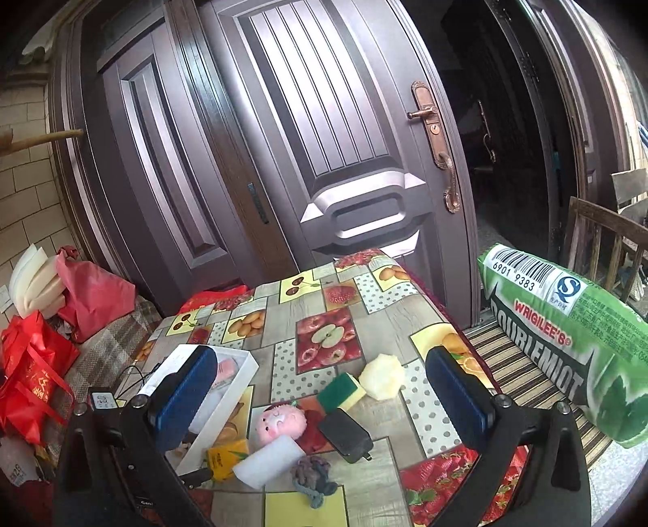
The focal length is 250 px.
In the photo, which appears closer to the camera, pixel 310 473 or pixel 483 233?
pixel 310 473

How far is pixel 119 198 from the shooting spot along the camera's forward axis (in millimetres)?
763

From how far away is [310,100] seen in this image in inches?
29.39

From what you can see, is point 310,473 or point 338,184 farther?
point 338,184

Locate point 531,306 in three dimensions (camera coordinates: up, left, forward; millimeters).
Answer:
(-69, -451, 391)

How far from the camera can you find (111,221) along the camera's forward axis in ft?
2.38

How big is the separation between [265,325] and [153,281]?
2.171 ft

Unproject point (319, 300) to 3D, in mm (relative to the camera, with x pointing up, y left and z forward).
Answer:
(-63, 4, 610)

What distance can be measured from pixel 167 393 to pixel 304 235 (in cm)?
92.1

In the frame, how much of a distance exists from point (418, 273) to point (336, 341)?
72.5 centimetres

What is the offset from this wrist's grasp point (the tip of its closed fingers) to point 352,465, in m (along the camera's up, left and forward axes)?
(-0.200, -0.038, 0.113)

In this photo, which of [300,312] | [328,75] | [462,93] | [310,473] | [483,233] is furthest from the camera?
[483,233]

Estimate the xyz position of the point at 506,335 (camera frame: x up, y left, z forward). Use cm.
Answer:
(-15.6, -47.1, 49.2)

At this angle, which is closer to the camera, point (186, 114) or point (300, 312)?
point (300, 312)

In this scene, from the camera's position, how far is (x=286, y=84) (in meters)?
0.72

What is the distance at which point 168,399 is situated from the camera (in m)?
0.07

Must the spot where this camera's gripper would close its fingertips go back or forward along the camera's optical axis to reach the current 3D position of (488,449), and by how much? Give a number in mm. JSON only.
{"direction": "back", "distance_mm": 82}

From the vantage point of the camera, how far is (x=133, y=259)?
80.4 centimetres

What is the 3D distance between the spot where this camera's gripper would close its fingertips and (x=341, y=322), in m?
0.39

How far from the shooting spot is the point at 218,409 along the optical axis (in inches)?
13.29

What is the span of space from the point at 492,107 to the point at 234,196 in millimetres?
1882

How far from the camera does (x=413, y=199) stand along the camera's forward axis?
90.8 cm

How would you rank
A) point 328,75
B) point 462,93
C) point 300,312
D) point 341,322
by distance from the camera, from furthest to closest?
point 462,93
point 328,75
point 300,312
point 341,322

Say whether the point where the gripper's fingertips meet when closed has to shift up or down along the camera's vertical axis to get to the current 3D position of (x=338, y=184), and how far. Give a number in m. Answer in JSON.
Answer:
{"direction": "up", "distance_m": 0.372}

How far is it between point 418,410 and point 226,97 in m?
0.95

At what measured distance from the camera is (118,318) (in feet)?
2.14

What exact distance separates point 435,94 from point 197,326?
1.19 metres
